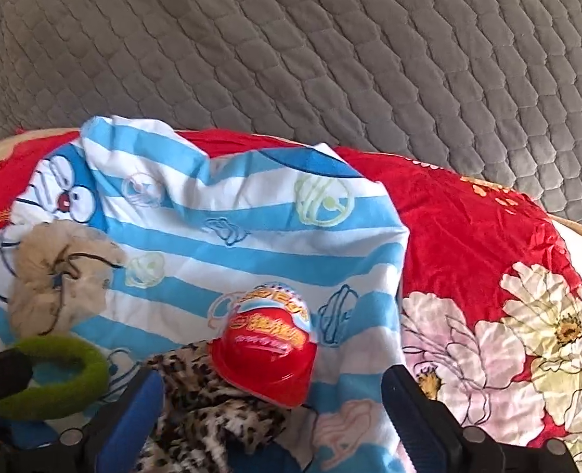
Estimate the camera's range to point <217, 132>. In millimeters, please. 394 mm
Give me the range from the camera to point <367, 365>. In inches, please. 5.3 in
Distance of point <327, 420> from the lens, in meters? 0.125 m
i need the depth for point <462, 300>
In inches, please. 8.3 in
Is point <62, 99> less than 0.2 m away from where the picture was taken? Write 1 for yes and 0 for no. 0
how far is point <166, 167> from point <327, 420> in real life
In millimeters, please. 206 mm
